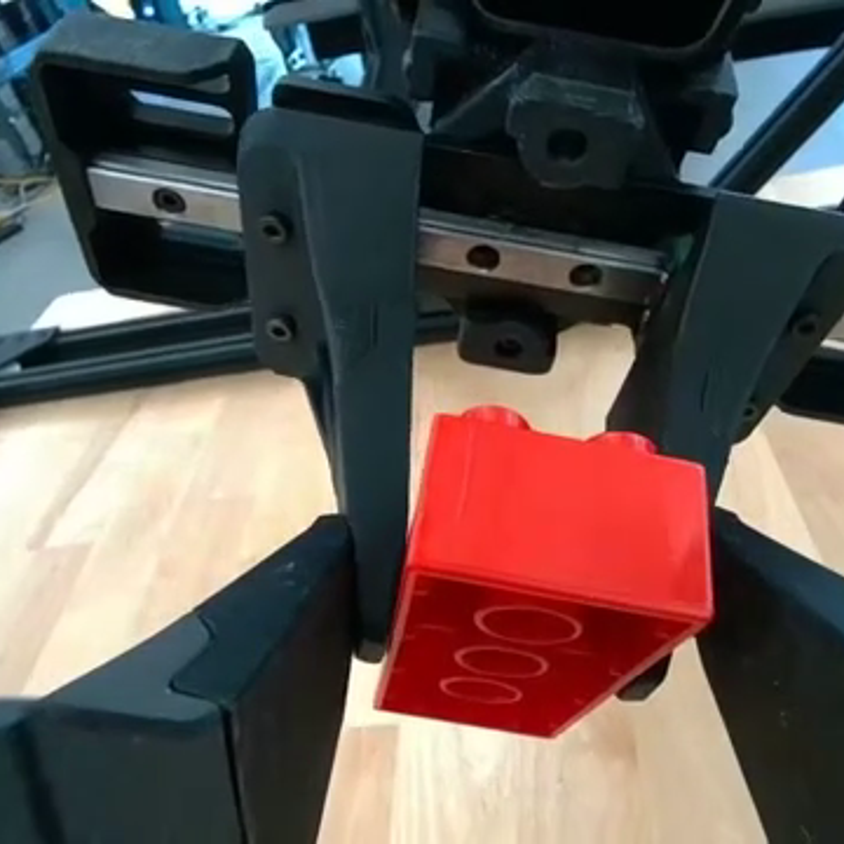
Q1. Camera distance of the red block at pixel (542, 570) (mm)? Return JSON.
A1. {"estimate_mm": 87}

Q2. open gripper how much for the red block at pixel (542, 570) (mm)? Return JSON.
A2. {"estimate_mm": 35}

